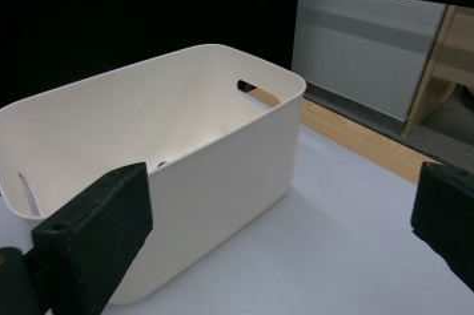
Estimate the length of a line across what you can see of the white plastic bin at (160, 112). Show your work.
Actual span ~ 22.7 cm
Edges: (129, 66), (192, 262)
Span in the image = sqrt((192 - 129)**2 + (262 - 66)**2) = 206 px
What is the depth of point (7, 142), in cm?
25.4
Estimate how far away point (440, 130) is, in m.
1.477
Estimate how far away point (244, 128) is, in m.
0.232
